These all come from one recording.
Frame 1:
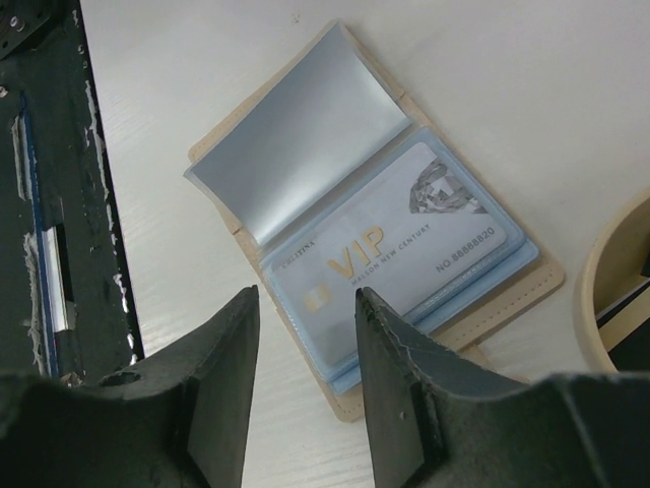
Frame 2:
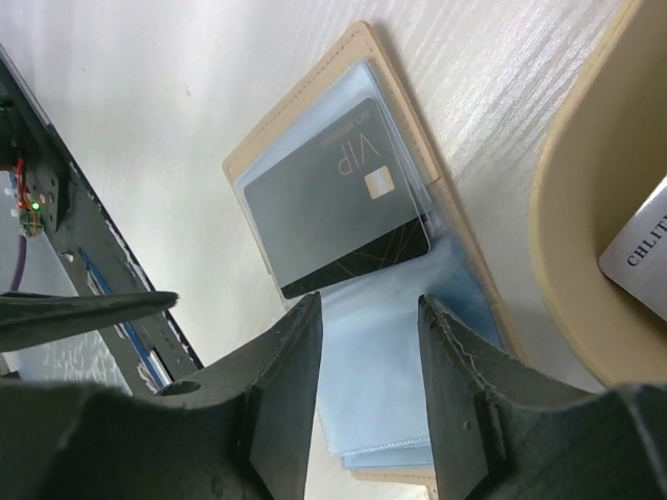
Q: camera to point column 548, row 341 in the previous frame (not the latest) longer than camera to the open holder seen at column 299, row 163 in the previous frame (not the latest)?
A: no
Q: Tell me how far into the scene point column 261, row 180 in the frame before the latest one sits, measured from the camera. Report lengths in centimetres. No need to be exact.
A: Somewhere near 21 cm.
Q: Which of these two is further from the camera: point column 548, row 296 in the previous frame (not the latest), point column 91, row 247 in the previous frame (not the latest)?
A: I'd go with point column 91, row 247 in the previous frame (not the latest).
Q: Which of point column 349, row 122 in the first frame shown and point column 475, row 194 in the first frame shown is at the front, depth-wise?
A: Should be point column 475, row 194 in the first frame shown.
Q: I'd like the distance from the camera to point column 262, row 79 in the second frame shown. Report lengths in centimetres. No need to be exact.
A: That's 19 cm.
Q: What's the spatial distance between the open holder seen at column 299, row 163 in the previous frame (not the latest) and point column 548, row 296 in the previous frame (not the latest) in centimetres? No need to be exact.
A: Around 12 cm, point to point.
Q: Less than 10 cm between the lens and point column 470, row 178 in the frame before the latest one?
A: no
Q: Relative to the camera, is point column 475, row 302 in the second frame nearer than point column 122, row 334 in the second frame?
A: yes
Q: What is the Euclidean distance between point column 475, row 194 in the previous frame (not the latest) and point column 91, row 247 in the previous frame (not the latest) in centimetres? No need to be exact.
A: Around 22 cm, point to point.
